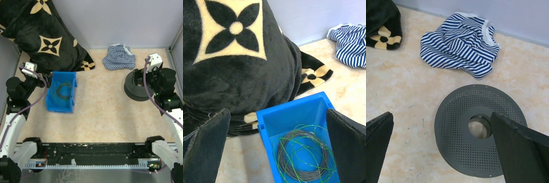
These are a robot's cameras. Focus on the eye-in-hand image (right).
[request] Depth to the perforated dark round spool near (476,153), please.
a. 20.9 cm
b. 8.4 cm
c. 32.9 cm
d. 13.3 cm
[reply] c.
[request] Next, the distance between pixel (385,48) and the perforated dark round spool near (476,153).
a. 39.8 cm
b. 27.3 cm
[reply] a.
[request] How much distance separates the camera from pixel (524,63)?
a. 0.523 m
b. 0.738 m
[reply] a.
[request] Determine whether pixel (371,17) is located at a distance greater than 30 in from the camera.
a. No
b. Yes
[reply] a.
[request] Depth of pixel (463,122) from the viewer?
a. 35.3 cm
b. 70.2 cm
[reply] a.
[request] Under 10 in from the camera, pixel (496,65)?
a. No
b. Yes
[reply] a.
